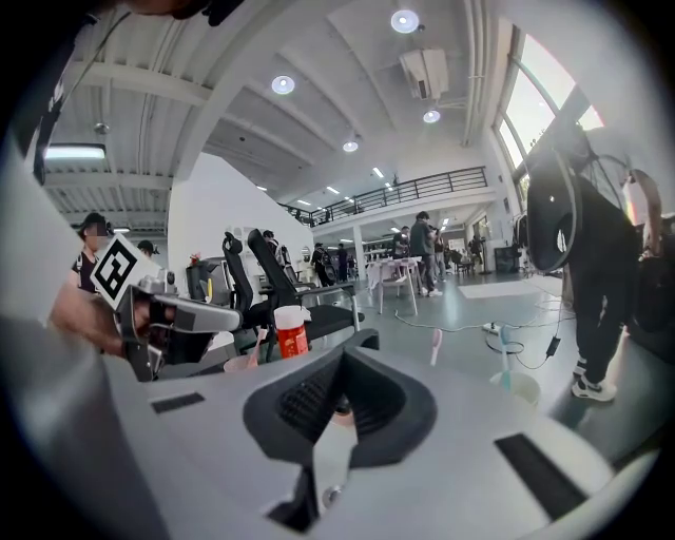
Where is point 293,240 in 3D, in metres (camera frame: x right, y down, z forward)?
(-1.508, -0.831, 4.630)

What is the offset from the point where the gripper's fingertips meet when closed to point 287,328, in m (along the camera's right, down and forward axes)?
(-0.106, 0.068, 0.192)

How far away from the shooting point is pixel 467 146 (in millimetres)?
3865

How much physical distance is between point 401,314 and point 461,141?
629.8 cm

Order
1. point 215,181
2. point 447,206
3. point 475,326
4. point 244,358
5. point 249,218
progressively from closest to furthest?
point 244,358 < point 475,326 < point 215,181 < point 249,218 < point 447,206

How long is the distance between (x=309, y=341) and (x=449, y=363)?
3.175ft

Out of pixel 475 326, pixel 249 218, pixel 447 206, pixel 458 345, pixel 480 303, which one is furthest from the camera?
pixel 447 206

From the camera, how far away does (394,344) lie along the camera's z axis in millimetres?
1335

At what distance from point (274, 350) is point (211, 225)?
2.578m

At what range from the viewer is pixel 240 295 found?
3.792ft

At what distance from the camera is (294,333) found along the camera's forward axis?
0.302 metres

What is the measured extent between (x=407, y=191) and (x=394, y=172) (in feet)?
3.078

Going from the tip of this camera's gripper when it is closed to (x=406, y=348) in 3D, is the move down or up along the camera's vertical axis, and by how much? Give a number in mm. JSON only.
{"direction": "down", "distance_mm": 629}

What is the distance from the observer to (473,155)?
3860 millimetres

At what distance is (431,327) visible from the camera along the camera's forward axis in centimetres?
151.9

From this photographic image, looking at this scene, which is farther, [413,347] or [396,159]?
[396,159]

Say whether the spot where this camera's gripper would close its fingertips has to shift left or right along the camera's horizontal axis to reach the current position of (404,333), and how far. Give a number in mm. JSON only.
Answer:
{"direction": "right", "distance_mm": 627}

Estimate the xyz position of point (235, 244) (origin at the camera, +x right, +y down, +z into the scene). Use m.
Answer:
(-0.957, -0.216, 1.243)

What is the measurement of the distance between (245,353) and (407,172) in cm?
678.8

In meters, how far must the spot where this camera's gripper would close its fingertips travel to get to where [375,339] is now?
0.155

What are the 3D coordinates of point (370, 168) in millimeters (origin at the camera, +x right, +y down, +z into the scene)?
(1046, -3914, 5560)

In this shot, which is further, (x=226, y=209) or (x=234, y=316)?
(x=226, y=209)

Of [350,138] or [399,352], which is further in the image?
[350,138]

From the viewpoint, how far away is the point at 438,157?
4.488m

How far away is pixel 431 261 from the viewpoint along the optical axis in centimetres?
263.9

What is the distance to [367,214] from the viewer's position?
6.018 m

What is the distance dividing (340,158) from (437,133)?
3.762 meters
